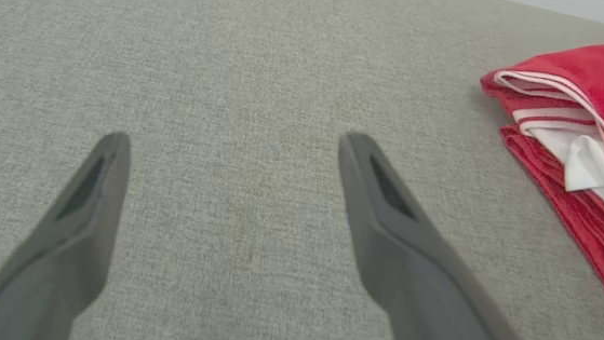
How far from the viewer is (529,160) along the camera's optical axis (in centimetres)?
28.4

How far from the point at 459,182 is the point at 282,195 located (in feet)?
0.291

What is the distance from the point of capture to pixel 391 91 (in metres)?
0.298

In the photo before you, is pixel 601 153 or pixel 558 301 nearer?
pixel 558 301

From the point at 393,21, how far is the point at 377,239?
30.3 centimetres

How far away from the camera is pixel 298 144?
0.252 m

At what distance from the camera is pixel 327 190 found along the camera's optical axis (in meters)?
0.239

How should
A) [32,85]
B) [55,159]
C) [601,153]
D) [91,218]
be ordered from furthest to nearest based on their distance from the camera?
[601,153] → [32,85] → [55,159] → [91,218]

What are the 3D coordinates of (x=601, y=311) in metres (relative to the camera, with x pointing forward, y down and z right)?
(0.242, 0.057, 0.121)

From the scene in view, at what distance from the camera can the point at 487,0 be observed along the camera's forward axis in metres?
0.447

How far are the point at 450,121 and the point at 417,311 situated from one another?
0.229 m

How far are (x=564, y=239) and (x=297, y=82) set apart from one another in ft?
0.472

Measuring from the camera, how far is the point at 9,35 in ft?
0.833

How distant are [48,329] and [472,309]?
0.179 ft

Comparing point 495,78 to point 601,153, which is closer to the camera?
point 601,153

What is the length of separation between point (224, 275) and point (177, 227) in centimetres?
2.7

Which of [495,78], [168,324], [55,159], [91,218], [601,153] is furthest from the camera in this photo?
[495,78]

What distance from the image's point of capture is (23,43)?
0.825 ft

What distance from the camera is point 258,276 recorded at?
0.207 m

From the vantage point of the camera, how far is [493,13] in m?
0.424

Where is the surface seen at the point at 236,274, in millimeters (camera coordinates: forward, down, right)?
(205, 39, -26)

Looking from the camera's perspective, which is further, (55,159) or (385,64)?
(385,64)

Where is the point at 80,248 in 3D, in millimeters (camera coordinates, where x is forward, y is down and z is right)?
(76, 12, -33)
